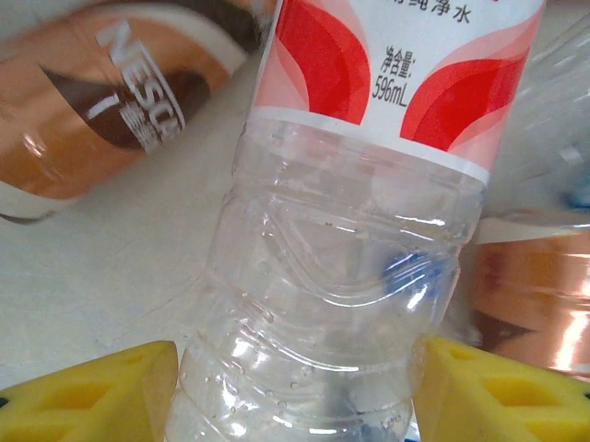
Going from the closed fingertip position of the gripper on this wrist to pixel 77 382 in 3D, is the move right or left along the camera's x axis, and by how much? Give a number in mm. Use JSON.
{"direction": "left", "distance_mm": 42}

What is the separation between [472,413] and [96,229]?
0.174 m

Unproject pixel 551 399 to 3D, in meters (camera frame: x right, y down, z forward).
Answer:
(0.046, 0.031, 0.062)

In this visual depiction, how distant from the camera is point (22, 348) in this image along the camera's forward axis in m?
0.175

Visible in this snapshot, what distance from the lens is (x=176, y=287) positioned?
0.596 feet

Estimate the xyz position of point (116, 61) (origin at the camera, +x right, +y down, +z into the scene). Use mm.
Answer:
(-59, -55, 122)

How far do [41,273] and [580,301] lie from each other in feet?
0.770

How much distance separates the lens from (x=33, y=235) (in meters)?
0.175

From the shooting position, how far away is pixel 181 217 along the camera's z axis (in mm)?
181

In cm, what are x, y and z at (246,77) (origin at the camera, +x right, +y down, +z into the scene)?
(-2.2, -7.3, 18.3)

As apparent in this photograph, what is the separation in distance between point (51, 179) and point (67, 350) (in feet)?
0.317

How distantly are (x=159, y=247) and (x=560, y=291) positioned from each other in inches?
6.83

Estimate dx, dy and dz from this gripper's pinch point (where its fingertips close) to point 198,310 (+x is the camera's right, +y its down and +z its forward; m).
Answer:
(-0.047, 0.009, 0.089)

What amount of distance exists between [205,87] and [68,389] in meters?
0.115

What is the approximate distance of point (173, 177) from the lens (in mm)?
181

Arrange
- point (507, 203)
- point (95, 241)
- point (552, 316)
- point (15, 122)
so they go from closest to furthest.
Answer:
point (15, 122) → point (552, 316) → point (95, 241) → point (507, 203)

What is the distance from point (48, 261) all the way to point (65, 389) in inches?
5.16

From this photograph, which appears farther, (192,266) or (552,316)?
(192,266)

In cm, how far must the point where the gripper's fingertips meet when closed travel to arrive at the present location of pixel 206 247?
10.2

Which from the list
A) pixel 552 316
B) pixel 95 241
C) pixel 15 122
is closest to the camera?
pixel 15 122

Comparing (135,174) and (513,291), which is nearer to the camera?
(513,291)

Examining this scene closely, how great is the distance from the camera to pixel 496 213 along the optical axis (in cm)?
19.7

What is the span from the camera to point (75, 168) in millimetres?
130

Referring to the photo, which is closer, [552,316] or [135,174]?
[552,316]

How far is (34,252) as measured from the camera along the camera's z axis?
17.5cm

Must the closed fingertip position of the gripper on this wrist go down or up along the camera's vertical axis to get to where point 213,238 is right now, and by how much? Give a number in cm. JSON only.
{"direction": "up", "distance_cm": 2.7}

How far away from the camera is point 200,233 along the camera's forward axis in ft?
0.598
